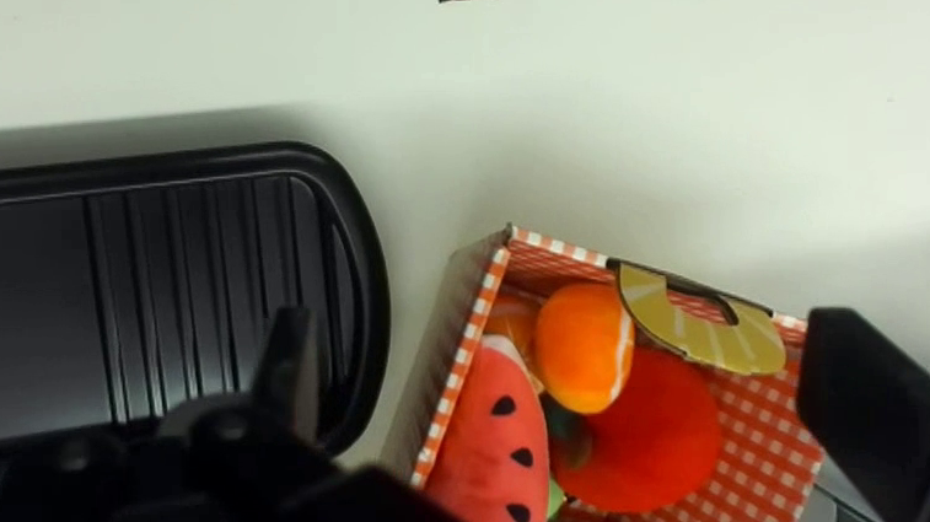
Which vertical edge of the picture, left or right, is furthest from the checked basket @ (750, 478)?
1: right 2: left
2
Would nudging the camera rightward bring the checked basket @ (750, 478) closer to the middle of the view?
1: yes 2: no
1
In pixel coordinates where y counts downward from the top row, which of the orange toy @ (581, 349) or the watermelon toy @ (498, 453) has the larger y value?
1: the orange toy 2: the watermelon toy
2
